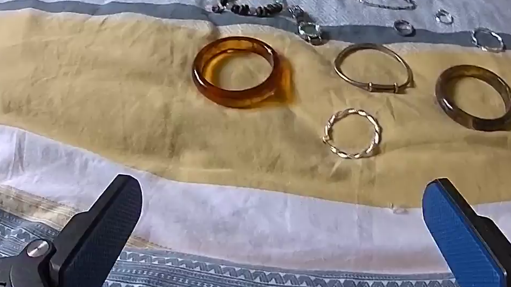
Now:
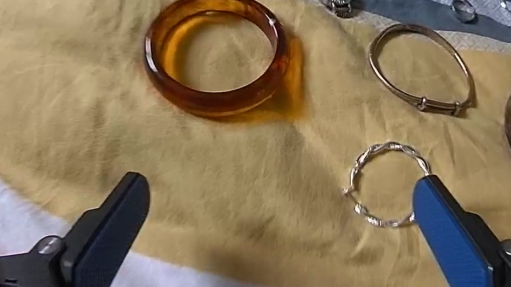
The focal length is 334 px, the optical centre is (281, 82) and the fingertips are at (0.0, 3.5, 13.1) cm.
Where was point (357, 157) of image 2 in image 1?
[328, 119]
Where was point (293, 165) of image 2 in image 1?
[290, 127]
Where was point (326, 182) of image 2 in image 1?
[311, 135]
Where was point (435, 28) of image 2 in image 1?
[382, 43]
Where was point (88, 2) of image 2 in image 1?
[148, 49]
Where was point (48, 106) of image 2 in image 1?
[130, 110]
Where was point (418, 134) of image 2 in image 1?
[367, 103]
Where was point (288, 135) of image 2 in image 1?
[285, 113]
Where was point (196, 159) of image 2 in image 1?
[231, 128]
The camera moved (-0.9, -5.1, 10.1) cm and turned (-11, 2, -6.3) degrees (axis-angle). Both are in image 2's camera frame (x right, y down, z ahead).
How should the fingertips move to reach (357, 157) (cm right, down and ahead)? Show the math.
Match in image 1: (328, 119)
Lens distortion: small
With the camera's turn undone = (328, 119) rotated by (11, -2, 6.3) degrees = (315, 59)
Shift in y = 59 − 157 = -98 px
Pixels from centre = 59 − 82 = -23 px
Depth = (focal length × move down − pixels from centre × move ahead) / shift = (334 × (-5.1) − (-23) × 10.1) / (-98) = (-1703.4 − (-232.3)) / (-98) = -1471.1 / (-98) = 15.0 cm
Right of the camera ≈ 3.6 cm
Down from the camera ≈ 3.5 cm
Offset = (right, down, depth) − fingertips = (3.6, 3.5, 15.0) − (0.0, 3.5, 13.1) = (3.6, 0.0, 1.9) cm
Would closing now pinch that exact spot? no
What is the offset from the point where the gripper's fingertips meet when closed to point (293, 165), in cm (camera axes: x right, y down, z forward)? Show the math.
Match in image 1: (290, 127)
Lens distortion: small
With the camera's turn undone = (290, 127) rotated by (11, -2, 6.3) degrees = (277, 63)
Shift in y = 63 − 165 = -102 px
Pixels from centre = 63 − 82 = -19 px
Depth = (focal length × move down − pixels from centre × move ahead) / shift = (334 × (-5.1) − (-19) × 10.1) / (-102) = (-1703.4 − (-191.9)) / (-102) = -1511.5 / (-102) = 14.8 cm
Right of the camera = (x − centre x) × depth / focal length = (293 − 281) × 14.8 / 334 = 0.5 cm
Down from the camera = (y − centre y) × depth / focal length = (165 − 82) × 14.8 / 334 = 3.7 cm
Offset = (right, down, depth) − fingertips = (0.5, 3.7, 14.8) − (0.0, 3.5, 13.1) = (0.5, 0.2, 1.7) cm
Would closing now pinch that exact spot? no
